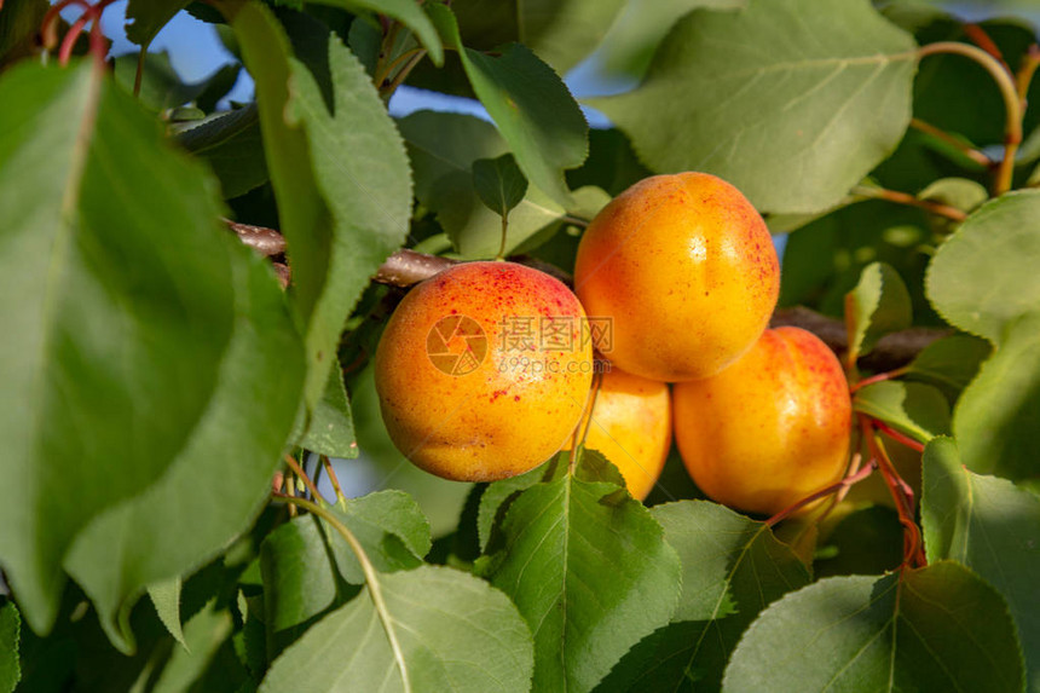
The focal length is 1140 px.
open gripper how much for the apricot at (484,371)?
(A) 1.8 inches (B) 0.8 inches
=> A
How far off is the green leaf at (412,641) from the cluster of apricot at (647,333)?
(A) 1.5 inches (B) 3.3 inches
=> B
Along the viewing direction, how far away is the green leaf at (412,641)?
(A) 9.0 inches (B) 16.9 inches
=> A
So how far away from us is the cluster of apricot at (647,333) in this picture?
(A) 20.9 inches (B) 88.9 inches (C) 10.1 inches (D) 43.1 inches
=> C
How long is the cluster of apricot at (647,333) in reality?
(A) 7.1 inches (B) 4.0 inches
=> B
